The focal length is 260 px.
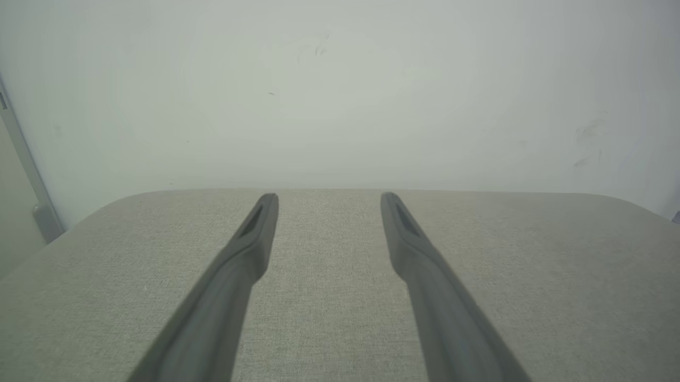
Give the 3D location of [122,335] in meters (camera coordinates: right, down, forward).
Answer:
(-0.190, 0.135, 0.220)

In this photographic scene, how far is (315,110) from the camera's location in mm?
606

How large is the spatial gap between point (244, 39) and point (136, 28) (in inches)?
8.70

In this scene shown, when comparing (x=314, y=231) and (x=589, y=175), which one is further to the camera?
(x=589, y=175)

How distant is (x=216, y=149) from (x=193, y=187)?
0.417ft

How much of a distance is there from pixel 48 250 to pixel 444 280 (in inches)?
19.52

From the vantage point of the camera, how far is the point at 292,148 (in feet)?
2.11

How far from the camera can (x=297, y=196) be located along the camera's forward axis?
1.564 feet

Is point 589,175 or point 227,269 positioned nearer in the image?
point 227,269

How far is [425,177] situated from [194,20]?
2.095 ft

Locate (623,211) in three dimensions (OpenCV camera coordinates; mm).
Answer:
(550, 56, 474)

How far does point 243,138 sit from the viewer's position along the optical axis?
24.60 inches

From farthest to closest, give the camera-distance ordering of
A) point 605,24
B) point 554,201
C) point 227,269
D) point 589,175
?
point 589,175
point 605,24
point 554,201
point 227,269

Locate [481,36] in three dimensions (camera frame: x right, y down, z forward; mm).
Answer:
(314, -324, 562)

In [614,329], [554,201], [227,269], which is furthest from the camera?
[554,201]

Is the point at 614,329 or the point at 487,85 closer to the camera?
the point at 614,329

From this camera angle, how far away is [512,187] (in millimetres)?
731

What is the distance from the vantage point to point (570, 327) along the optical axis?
243 mm

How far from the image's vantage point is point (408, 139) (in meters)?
0.65

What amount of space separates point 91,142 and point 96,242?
42.3cm

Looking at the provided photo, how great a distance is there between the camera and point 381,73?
0.58 m

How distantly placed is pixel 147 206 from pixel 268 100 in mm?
322

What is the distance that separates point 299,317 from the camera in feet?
0.80
